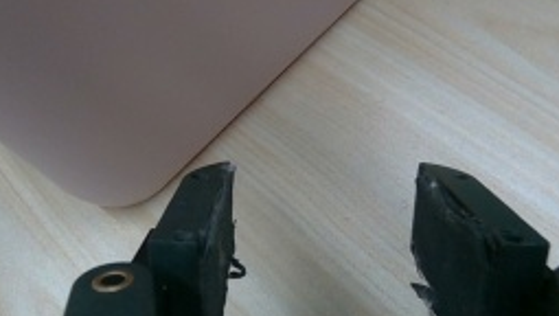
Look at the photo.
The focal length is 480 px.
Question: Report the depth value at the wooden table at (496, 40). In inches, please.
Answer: ~6.7 inches

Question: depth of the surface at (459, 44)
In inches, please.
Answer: ~6.8 inches

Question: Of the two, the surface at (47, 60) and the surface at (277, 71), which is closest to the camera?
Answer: The surface at (47, 60)

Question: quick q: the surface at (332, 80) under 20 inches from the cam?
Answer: Yes

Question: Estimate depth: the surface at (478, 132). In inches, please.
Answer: ~6.1 inches

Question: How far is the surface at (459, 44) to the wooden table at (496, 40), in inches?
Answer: ~0.5 inches

